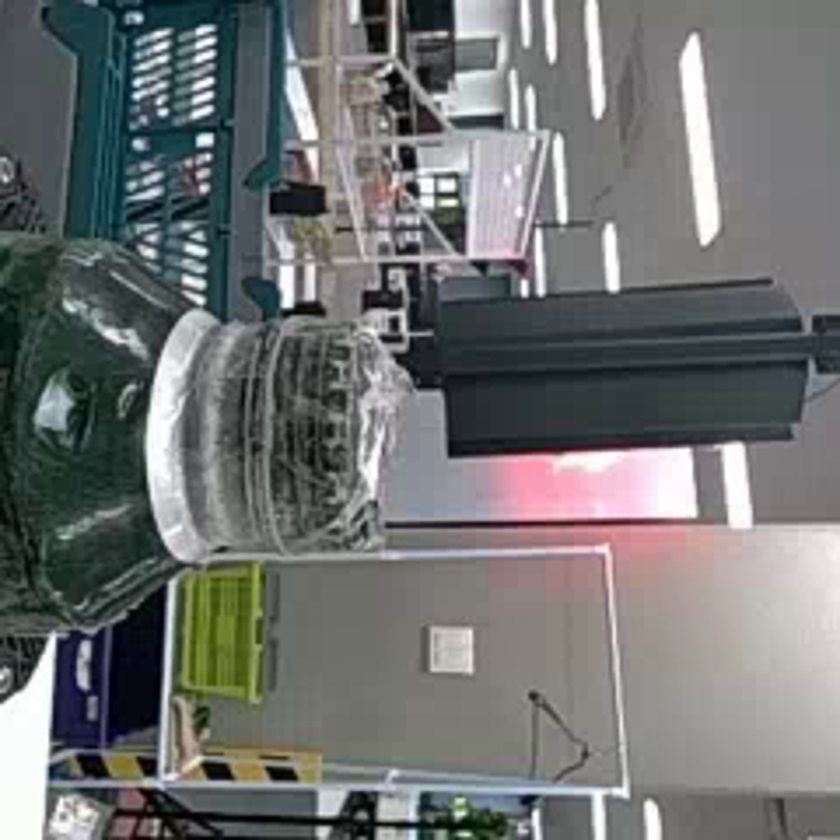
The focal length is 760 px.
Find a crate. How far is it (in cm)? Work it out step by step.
Location: (218, 593)
Edge pixels: (222, 568), (222, 694)
Size in pixels = 694 - 568 = 126 px
True size ≈ 30.8 cm
Depth = focal length × true size / size in pixels = 760 × 30.8 / 126 = 185.8 cm
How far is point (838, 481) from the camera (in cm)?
281.2
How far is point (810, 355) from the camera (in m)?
1.427
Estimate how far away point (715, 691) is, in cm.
200.5
